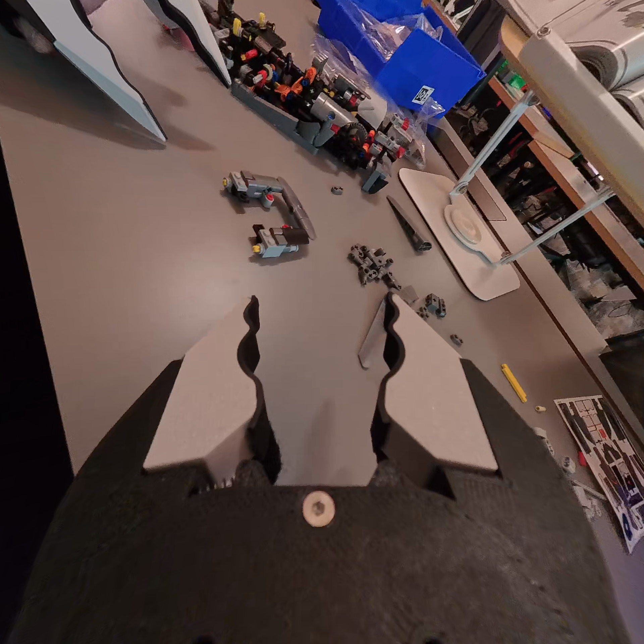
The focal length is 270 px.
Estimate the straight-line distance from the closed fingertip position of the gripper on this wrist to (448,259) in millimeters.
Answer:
273

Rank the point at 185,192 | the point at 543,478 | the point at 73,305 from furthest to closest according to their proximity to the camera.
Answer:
the point at 185,192 > the point at 73,305 > the point at 543,478

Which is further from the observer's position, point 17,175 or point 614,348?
point 614,348

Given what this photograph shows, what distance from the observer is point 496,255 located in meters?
0.43

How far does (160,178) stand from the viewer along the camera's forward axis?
19.5 cm

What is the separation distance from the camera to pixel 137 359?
142mm

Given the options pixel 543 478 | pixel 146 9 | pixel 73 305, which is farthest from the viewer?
pixel 146 9

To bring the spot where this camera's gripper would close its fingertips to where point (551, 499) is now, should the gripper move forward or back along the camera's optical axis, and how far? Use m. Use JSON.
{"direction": "back", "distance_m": 0.098}

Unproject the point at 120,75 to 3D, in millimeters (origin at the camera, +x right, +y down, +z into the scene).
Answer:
(-130, -159, 174)

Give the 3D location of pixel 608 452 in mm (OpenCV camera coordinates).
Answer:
(357, 163, 337)

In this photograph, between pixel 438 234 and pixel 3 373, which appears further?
pixel 438 234

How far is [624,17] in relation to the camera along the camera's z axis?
0.25 meters

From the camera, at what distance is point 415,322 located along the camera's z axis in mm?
108

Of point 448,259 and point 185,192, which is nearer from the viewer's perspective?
point 185,192

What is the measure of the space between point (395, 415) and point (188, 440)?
0.05m

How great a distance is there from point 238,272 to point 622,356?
2.032 ft

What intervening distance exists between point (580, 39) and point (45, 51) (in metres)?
0.46

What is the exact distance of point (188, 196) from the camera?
0.656 ft

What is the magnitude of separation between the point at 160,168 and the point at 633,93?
15.78 inches

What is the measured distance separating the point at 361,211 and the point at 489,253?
9.48 inches

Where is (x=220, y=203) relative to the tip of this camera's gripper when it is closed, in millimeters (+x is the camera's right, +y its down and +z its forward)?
(-80, -78, 59)

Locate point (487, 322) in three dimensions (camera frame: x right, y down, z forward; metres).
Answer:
(0.205, 0.001, 0.334)

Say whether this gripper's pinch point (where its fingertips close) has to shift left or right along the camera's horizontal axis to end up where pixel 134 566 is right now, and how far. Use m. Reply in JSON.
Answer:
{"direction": "left", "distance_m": 0.030}

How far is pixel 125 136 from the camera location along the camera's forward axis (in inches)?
7.72

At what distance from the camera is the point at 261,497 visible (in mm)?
51

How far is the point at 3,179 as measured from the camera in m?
0.21

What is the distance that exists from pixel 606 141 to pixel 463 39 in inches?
26.37
